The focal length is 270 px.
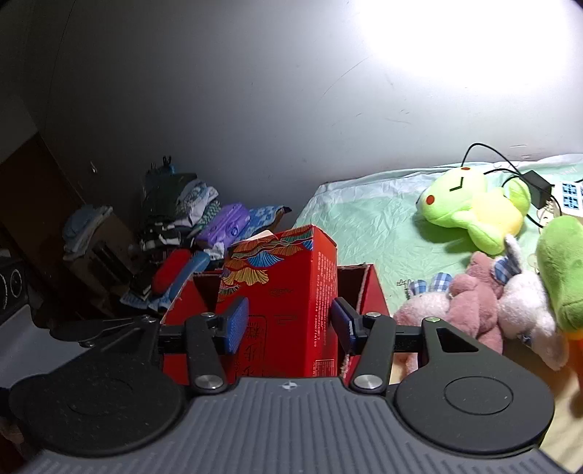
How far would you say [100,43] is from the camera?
0.698 metres

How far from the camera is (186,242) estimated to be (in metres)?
0.798

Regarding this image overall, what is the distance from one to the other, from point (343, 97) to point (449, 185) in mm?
326

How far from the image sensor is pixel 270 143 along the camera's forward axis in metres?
0.741

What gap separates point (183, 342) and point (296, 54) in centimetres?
63.6

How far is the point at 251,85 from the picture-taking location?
0.633 meters

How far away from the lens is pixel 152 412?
0.041m

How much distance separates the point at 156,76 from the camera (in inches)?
28.58

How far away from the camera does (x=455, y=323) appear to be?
0.207 meters

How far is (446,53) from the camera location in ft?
1.258

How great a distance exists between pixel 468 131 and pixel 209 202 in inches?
29.86

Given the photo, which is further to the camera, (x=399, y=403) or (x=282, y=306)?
(x=282, y=306)

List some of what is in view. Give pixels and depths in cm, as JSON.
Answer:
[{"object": "pale green sheet", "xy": [364, 219], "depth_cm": 53.7}]

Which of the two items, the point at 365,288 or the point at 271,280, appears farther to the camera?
the point at 365,288

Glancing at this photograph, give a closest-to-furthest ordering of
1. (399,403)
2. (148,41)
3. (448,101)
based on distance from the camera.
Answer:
1. (399,403)
2. (448,101)
3. (148,41)

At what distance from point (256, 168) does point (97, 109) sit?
96.2 cm

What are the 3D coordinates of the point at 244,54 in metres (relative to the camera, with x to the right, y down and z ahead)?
(-0.118, -0.460, 0.574)

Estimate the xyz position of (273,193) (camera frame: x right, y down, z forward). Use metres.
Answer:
(-0.058, -0.134, 0.869)
